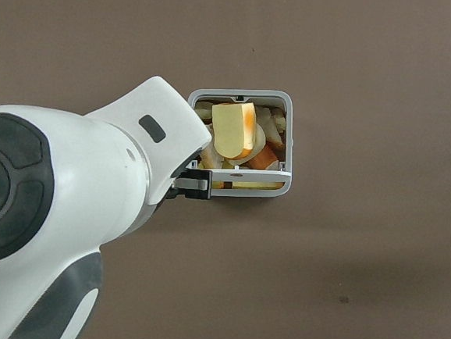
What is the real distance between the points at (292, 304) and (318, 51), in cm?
41.7
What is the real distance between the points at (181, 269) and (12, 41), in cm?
47.4
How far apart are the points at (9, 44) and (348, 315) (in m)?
0.710
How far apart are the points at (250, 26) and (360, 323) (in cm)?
51.6
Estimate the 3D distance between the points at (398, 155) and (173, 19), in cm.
44.0
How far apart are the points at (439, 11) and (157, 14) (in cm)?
48.4
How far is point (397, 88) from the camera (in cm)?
89.6
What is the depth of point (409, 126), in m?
0.889
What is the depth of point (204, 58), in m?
0.898
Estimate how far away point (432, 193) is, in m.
0.878
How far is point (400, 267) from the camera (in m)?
0.859
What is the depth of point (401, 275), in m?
0.857
